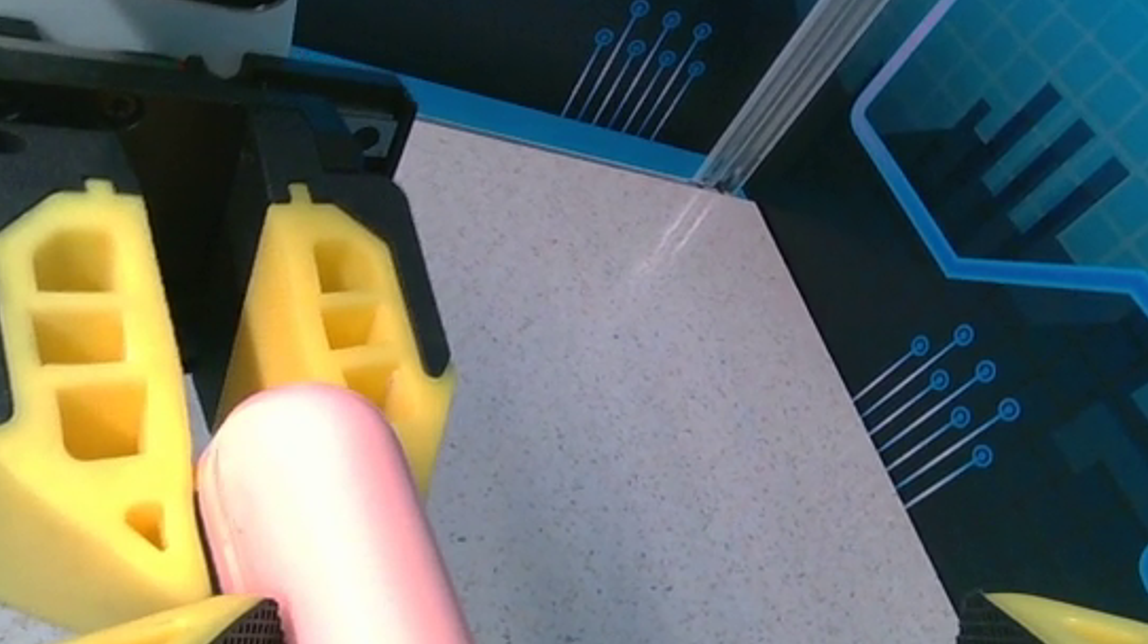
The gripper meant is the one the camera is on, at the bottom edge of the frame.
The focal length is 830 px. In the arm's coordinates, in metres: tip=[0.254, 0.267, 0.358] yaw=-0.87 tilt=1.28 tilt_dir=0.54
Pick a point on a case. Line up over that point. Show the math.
Case: pixel (352, 609)
Spot straight below the gripper: below the image
Error right in the image ≈ -0.027 m
Error up in the image ≈ 0.003 m
Image right, in the arm's axes = (cos(yaw), sin(yaw)) = (cos(-0.87), sin(-0.87)) = (0.645, -0.764)
Image up, in the arm's axes = (-sin(yaw), cos(yaw)) = (0.764, 0.645)
Move = error right × image right + error up × image up = -0.027 × (0.645, -0.764) + 0.003 × (0.764, 0.645) = (-0.015, 0.023) m
Goal = tip + move = (0.254, 0.267) + (-0.015, 0.023) = (0.239, 0.290) m
Length of the move = √((-0.015)² + 0.023²) = 0.027 m
Already lined up (within 0.02 m)? 0.027 ≥ 0.02, so no
